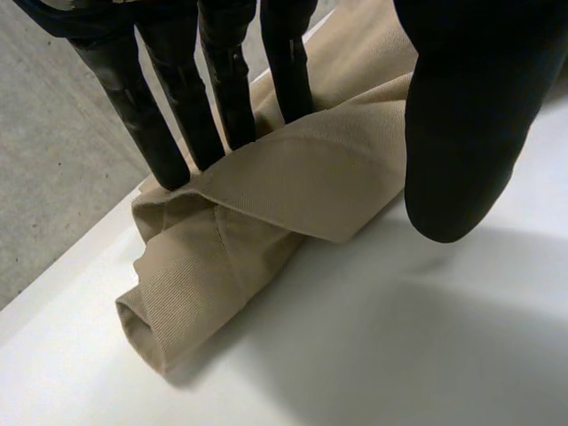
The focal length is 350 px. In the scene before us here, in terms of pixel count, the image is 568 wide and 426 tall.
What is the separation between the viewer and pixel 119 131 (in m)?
0.495

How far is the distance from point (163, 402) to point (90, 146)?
43.4 centimetres

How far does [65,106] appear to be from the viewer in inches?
17.77

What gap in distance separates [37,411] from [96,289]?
10.5 centimetres

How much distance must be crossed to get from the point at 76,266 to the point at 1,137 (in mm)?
193

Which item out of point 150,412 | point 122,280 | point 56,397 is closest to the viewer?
point 150,412

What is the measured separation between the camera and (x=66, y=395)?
0.625 ft

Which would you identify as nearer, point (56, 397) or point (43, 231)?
point (56, 397)

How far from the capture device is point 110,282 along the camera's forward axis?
10.95 inches

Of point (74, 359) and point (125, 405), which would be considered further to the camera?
point (74, 359)

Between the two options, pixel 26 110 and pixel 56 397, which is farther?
pixel 26 110

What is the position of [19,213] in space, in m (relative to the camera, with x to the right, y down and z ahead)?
(-0.335, -0.003, 0.437)

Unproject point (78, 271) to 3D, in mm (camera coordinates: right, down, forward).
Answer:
(-214, 57, 358)

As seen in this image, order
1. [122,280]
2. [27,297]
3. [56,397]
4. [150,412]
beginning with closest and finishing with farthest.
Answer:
[150,412], [56,397], [122,280], [27,297]

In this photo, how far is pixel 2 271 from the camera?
1.419 ft

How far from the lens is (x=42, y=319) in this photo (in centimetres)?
31.0

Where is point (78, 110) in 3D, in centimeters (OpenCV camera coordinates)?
(-27.6, -14.1, 46.2)

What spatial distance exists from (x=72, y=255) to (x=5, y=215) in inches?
3.79

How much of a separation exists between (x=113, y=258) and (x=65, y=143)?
9.11 inches

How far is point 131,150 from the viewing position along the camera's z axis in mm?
510

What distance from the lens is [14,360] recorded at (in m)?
0.274

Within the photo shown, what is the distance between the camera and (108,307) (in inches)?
9.63
